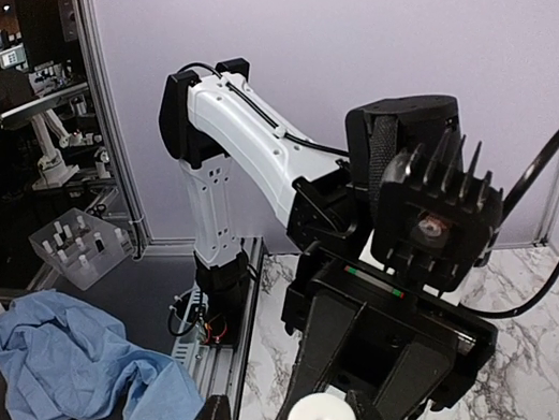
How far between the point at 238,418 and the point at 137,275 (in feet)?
1.397

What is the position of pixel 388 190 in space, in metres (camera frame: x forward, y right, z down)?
(0.104, 0.032, -0.006)

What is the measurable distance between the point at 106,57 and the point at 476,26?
73.8cm

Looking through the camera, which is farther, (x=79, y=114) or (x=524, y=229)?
(x=79, y=114)

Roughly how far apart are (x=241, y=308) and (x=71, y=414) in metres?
0.366

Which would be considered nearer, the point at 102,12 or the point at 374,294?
the point at 374,294

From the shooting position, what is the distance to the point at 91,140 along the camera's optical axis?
115.5cm

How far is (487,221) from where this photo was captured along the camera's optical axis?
0.291ft

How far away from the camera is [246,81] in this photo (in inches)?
16.07

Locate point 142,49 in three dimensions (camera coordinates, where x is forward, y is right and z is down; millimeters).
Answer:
(651, -270, -316)

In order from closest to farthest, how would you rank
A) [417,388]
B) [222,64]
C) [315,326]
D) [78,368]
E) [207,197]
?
1. [417,388]
2. [315,326]
3. [222,64]
4. [207,197]
5. [78,368]

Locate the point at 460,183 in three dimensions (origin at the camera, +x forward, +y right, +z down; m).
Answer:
(0.093, 0.050, -0.008)

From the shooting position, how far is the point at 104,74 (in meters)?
0.673

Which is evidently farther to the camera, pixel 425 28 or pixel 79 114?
pixel 79 114

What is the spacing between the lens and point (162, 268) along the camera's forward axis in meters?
0.800

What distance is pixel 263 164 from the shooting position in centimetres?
32.1

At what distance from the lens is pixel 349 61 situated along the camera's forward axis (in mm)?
651

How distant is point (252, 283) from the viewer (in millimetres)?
730

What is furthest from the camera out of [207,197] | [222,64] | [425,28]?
[425,28]

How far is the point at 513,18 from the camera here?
0.569m

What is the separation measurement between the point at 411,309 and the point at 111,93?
2.439 ft

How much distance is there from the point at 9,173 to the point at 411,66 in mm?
3142

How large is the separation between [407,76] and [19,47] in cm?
278.2
